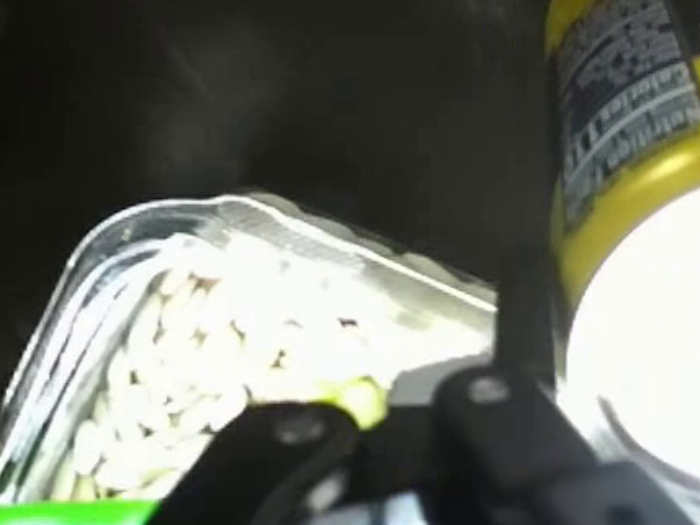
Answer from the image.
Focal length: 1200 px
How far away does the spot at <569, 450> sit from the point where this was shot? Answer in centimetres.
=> 10.9 centimetres
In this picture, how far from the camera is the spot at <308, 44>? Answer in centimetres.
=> 30.4 centimetres
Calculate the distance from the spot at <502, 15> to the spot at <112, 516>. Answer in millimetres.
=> 154 millimetres
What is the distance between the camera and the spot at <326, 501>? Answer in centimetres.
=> 11.1 centimetres
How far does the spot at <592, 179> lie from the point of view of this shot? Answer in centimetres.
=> 16.5 centimetres
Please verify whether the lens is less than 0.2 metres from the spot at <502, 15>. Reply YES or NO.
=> NO
